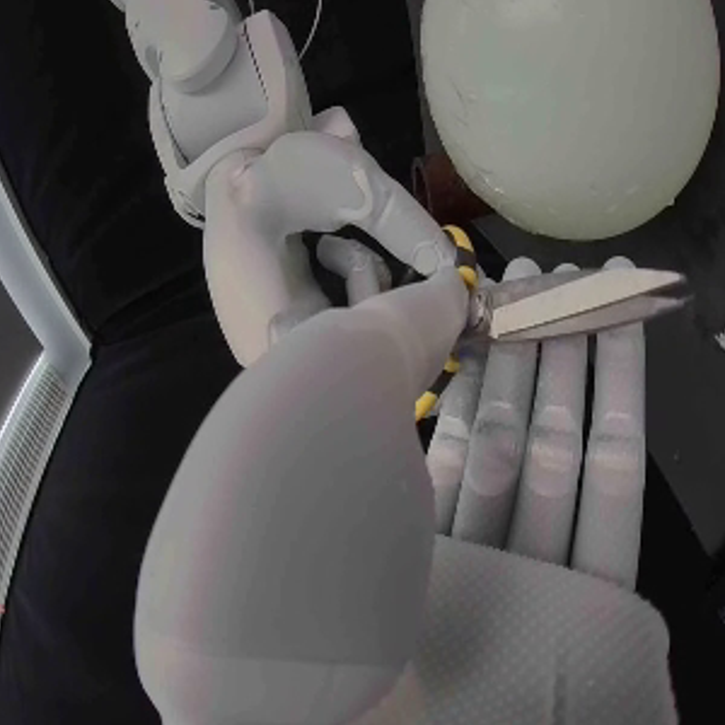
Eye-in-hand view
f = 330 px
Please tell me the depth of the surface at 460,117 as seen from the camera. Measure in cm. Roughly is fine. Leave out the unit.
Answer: 13
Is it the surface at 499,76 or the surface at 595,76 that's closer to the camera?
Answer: surface at 595,76
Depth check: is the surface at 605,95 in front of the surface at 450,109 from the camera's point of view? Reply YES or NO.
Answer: YES
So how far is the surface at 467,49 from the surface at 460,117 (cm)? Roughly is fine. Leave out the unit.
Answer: 3
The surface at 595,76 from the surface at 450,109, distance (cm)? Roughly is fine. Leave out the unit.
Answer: 7
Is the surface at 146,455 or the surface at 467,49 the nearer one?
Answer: surface at 467,49
